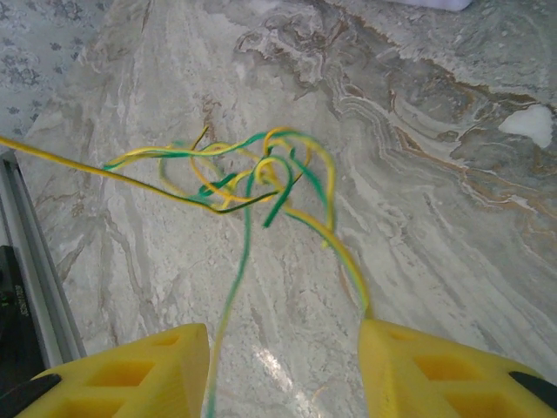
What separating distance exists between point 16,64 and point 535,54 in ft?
1.984

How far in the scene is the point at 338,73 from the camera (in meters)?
0.218

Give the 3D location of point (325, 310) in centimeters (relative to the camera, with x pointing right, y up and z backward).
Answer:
(2.3, -5.2, -17.5)

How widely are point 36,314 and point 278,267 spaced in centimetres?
27.2

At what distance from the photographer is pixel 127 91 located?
0.362 meters

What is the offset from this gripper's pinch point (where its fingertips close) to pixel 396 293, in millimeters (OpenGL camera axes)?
(54, -4, -67)

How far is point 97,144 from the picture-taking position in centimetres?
36.1

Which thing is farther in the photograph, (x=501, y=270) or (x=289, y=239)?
(x=289, y=239)

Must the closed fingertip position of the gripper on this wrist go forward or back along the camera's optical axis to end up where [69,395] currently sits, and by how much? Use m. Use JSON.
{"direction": "back", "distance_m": 0.034}

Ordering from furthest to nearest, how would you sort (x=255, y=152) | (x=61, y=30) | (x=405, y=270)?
(x=61, y=30)
(x=255, y=152)
(x=405, y=270)

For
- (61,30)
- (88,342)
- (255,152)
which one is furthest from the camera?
(61,30)

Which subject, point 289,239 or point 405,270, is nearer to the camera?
point 405,270

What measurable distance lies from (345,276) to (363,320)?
2.3cm

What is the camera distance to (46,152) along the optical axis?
413 mm

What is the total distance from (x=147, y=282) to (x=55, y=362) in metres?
0.121

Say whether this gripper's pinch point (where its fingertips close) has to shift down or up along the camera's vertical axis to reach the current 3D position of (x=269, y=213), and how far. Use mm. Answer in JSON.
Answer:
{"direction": "up", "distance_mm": 33}

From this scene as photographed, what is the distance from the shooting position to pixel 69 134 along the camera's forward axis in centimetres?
40.4

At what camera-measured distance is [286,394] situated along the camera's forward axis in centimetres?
17.2

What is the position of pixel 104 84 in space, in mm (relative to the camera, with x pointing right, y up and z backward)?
(-207, 148, -397)

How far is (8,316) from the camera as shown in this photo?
31.9 centimetres

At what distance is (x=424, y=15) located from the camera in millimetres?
198

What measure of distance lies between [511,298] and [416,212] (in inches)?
2.10

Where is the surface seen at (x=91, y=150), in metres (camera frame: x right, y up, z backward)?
(-0.202, 0.064, -0.363)

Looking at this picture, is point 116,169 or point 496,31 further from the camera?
point 116,169

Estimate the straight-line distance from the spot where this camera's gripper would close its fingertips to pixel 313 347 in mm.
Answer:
88

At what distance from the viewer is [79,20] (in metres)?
0.497

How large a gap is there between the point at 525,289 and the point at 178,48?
0.338m
